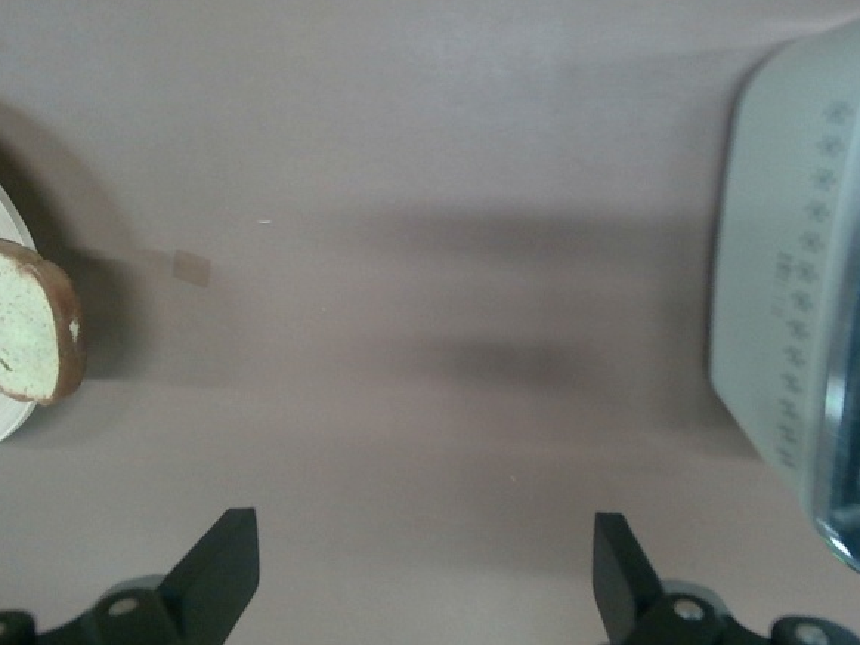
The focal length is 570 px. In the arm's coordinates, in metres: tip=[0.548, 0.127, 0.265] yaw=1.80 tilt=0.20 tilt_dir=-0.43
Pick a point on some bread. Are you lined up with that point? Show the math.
Bread: at (30, 323)
Going straight down, the gripper lands at: (495, 299)
Offset right in the picture ≈ -0.318 m
Offset up in the picture ≈ -0.005 m
Picture right, in the arm's axes = (cos(yaw), sin(yaw)) = (cos(1.80), sin(1.80)) = (-0.227, 0.974)
Picture up, in the arm's axes = (-sin(yaw), cos(yaw)) = (-0.974, -0.227)
Move = offset right × picture right + offset up × picture up = -0.318 × (-0.227, 0.974) + (-0.005) × (-0.974, -0.227) = (0.077, -0.309) m
New position = tip + move = (0.548, 0.127) + (0.077, -0.309) = (0.625, -0.182) m
Length of the move = √(0.077² + (-0.309)²) = 0.318 m
Lined up (within 0.02 m)? 0.318 ≥ 0.02, so no
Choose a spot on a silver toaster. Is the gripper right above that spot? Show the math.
Silver toaster: at (791, 301)
Going straight down, the gripper lands at: (495, 299)
Offset right in the picture ≈ 0.149 m
Offset up in the picture ≈ 0.034 m
Picture right, in the arm's axes = (cos(yaw), sin(yaw)) = (cos(1.80), sin(1.80)) = (-0.227, 0.974)
Picture up, in the arm's axes = (-sin(yaw), cos(yaw)) = (-0.974, -0.227)
Move = offset right × picture right + offset up × picture up = 0.149 × (-0.227, 0.974) + 0.034 × (-0.974, -0.227) = (-0.067, 0.137) m
New position = tip + move = (0.548, 0.127) + (-0.067, 0.137) = (0.481, 0.264) m
Length of the move = √((-0.067)² + 0.137²) = 0.153 m
Lined up (within 0.02 m)? 0.153 ≥ 0.02, so no
